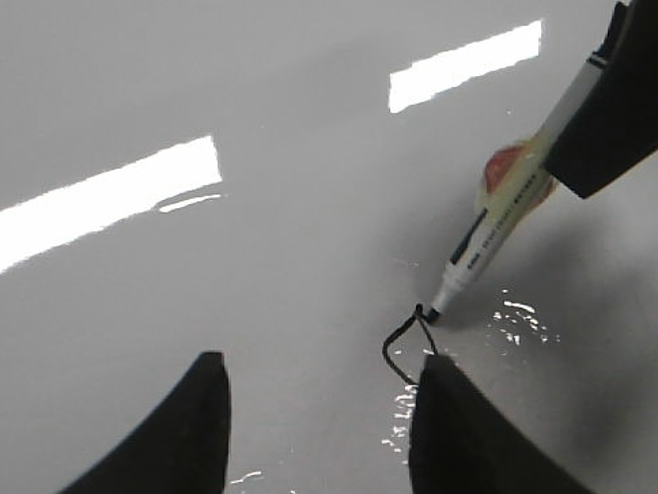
Based on this photo, what's the distance between the spot at pixel [34, 287] and the spot at pixel [341, 68]?
a) 38.7cm
b) 20.2cm
c) 10.5cm
-> b
Does the spot at pixel [34, 287] fall at a range of less than 10cm from the camera?
a) Yes
b) No
-> b
At what distance from the camera does the spot at pixel [341, 68] appear?
a) 8.1cm
b) 22.2cm
c) 13.4cm
d) 36.8cm
-> d
Can you tell me which is farther away, the spot at pixel [279, 105] or the spot at pixel [430, 14]?
a) the spot at pixel [279, 105]
b) the spot at pixel [430, 14]
-> b
Tell me how far into the scene the spot at pixel [547, 170] sits, measured from the camera.
a) 13.4cm
b) 27.1cm
c) 3.2cm
d) 6.6cm
-> b
What depth would a depth sensor at the camera report for the spot at pixel [326, 98]?
a) 35.3cm
b) 103.8cm
c) 60.5cm
-> a
What's the distance to the spot at pixel [218, 169] from the camera position?
a) 15.1cm
b) 30.4cm
-> b
